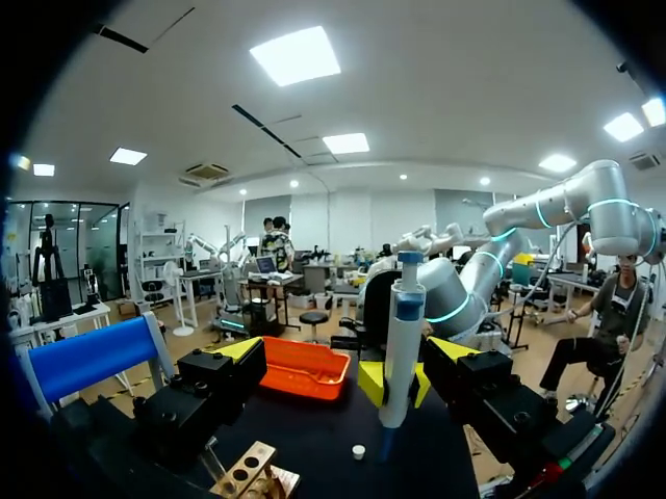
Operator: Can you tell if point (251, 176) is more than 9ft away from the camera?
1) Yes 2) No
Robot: 1)
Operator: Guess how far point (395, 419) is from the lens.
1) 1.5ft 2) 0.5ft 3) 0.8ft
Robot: 2)
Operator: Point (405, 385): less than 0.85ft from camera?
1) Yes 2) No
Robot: 1)
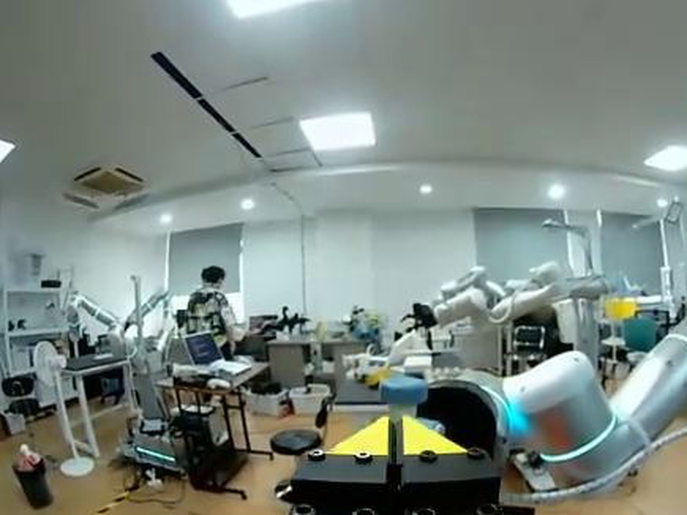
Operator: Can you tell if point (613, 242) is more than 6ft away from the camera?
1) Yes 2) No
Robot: 1)
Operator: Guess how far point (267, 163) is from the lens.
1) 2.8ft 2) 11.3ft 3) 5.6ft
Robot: 2)
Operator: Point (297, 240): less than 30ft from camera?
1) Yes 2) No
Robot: 1)
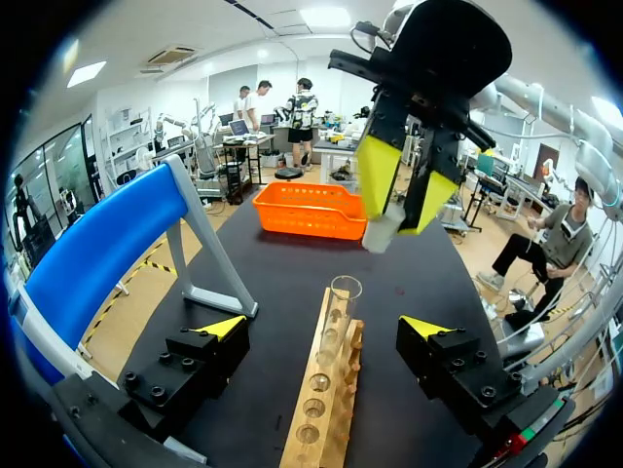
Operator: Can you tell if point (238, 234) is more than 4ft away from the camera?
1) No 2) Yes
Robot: 1)
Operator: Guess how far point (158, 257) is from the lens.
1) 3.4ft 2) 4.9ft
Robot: 2)
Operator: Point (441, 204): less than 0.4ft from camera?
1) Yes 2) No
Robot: 1)
